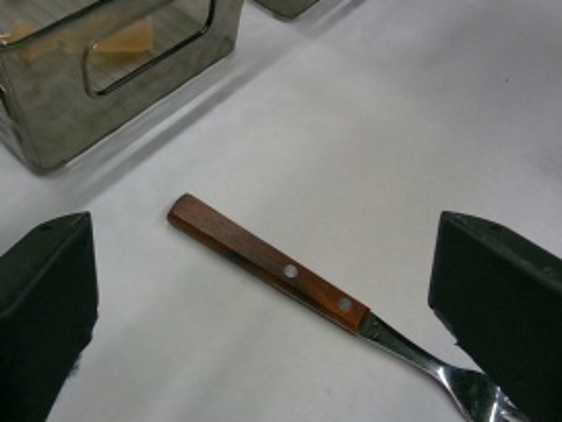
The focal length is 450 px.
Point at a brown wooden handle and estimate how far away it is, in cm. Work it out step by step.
Location: (195, 218)
Endpoints: (174, 204), (361, 322)
Size in the image = √((361 - 174)² + (322 - 204)²) = 221 px
Real size ≈ 9.5 cm
Distance = focal length × real size / size in the image = 450 × 9.5 / 221 = 19.3 cm
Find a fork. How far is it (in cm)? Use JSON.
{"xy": [486, 406], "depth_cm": 17.9}
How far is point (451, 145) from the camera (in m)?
0.261
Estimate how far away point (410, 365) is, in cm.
18.7
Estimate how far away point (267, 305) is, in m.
0.194
